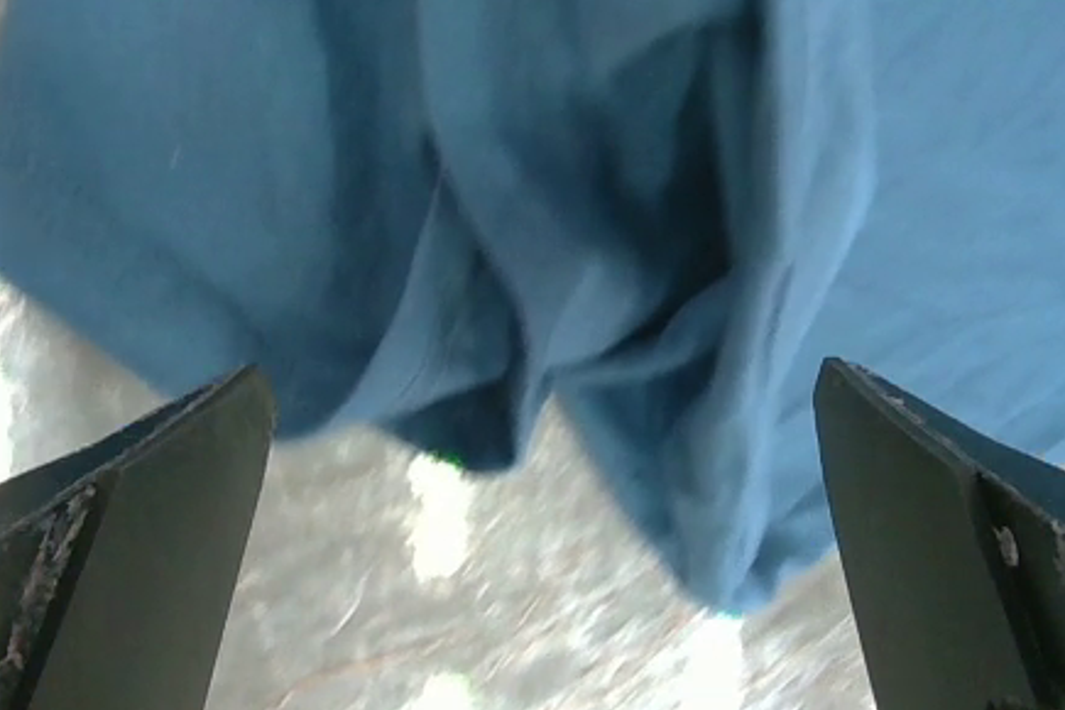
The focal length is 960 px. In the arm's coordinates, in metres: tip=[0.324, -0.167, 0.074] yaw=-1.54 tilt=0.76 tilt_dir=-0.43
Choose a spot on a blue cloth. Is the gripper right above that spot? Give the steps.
Blue cloth: at (630, 47)
Going straight down, the gripper lands at: (466, 332)
Gap right in the image ≈ 0.022 m
Gap up in the image ≈ 0.052 m
Image right, in the arm's axes = (cos(yaw), sin(yaw)) = (cos(-1.54), sin(-1.54)) = (0.031, -1.000)
Image up, in the arm's axes = (-sin(yaw), cos(yaw)) = (1.000, 0.031)
Move = gap right · image right + gap up · image up = 0.022 · (0.031, -1.000) + 0.052 · (1.000, 0.031) = (0.053, -0.020) m
Target = tip + move = (0.324, -0.167) + (0.053, -0.020) = (0.377, -0.187) m
Length of the move = √(0.053² + (-0.020)²) = 0.057 m
Lined up (within 0.02 m)? 0.057 ≥ 0.02, so no
